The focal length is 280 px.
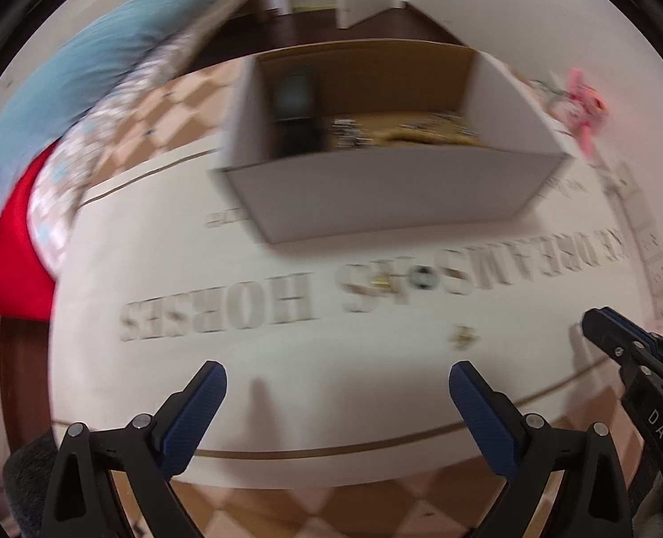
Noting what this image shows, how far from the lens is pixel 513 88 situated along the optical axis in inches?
4.85

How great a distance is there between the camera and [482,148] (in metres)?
0.10

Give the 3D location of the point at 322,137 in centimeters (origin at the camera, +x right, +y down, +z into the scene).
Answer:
(-0.7, -9.5, 18.2)

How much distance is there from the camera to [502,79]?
130 mm

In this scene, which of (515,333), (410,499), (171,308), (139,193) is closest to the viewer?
(410,499)

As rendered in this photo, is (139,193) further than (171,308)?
Yes

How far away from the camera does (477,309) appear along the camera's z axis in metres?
0.14

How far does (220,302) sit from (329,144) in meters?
0.14

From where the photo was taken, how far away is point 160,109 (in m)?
0.25

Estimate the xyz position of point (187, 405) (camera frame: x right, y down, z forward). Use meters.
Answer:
(-0.049, 0.045, 0.075)

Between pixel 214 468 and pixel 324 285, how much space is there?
13.2cm

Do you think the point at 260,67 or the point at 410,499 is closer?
the point at 410,499

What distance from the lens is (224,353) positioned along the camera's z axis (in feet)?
0.48

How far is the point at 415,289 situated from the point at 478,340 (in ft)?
0.16

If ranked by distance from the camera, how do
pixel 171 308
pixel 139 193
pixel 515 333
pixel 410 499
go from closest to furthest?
pixel 410 499, pixel 515 333, pixel 171 308, pixel 139 193

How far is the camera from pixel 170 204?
188 mm

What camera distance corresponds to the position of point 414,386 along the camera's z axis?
0.13 metres

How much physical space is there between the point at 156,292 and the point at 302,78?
174 millimetres

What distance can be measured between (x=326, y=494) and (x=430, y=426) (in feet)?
0.23

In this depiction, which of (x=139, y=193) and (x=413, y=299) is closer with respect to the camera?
(x=413, y=299)

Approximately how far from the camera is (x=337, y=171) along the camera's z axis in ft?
0.36

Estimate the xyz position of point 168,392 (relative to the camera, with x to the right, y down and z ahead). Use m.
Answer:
(-0.103, 0.076, 0.138)

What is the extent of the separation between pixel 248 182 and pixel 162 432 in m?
0.10
